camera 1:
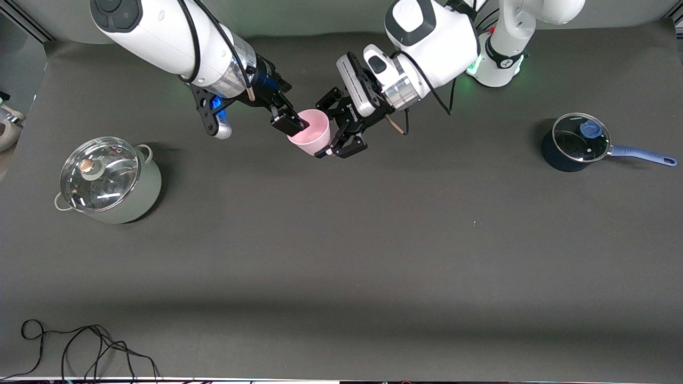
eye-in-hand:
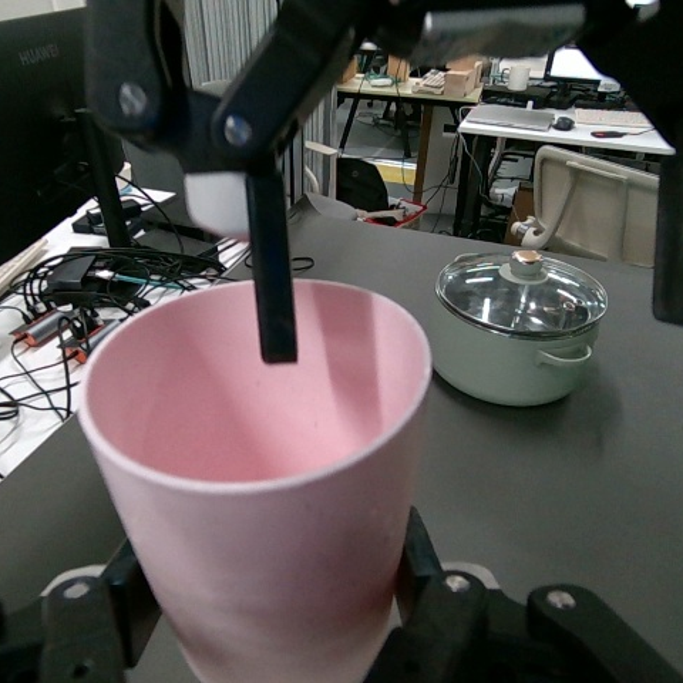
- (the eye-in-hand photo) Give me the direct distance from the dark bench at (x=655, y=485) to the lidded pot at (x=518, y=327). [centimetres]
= 26.1
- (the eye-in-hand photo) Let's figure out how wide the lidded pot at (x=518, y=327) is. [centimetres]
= 22.2
